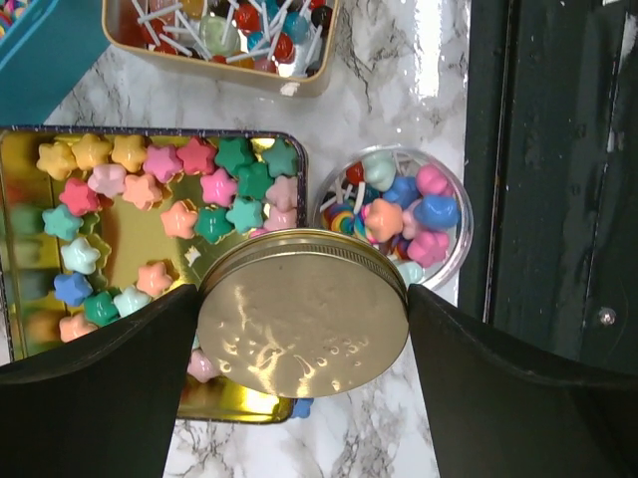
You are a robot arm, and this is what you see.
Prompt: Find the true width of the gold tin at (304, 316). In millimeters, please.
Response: About 76 millimeters.

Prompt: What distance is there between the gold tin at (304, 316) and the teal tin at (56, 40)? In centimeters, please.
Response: About 20.2 centimeters.

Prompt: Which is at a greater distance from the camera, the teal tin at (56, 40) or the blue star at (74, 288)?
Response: The blue star.

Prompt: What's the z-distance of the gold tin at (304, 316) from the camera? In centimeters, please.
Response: About 14.3 centimeters.

